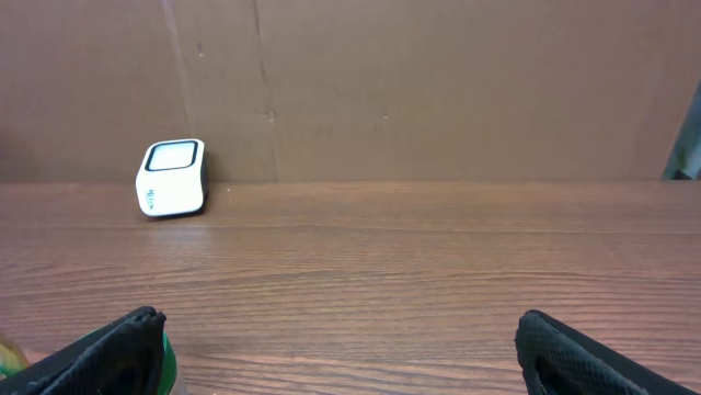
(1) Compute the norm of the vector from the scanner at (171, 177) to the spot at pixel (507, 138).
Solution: about 52.1 cm
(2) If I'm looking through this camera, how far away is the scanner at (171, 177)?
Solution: about 50.7 cm
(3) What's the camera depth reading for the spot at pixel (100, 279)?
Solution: about 40.5 cm
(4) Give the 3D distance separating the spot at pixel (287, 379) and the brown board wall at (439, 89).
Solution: about 45.3 cm
